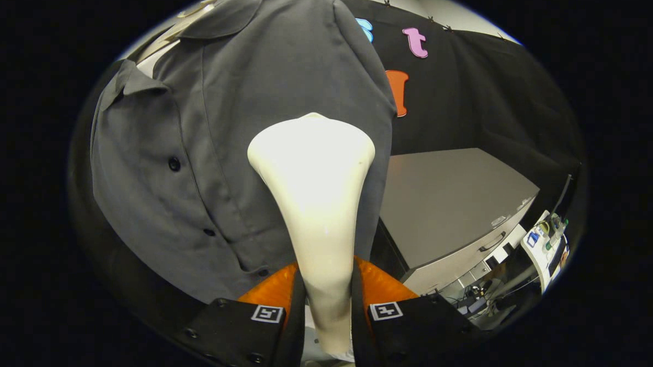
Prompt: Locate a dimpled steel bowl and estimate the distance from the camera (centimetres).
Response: I can't answer that: there isn't a dimpled steel bowl in the photo.

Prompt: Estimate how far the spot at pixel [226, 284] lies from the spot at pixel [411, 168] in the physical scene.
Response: Around 46.9 cm, point to point.

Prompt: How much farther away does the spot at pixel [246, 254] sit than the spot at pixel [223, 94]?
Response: That's about 8.5 cm.

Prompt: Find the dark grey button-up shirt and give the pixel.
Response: [191, 147]

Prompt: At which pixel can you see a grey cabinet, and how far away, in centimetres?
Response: [454, 202], 27.4 cm

